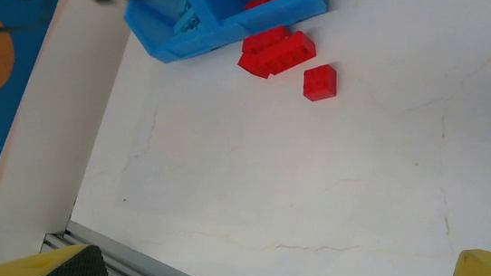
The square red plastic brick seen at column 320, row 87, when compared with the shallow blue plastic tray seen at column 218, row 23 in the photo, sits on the right.
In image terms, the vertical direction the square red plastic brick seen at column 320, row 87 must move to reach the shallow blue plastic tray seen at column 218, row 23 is up.
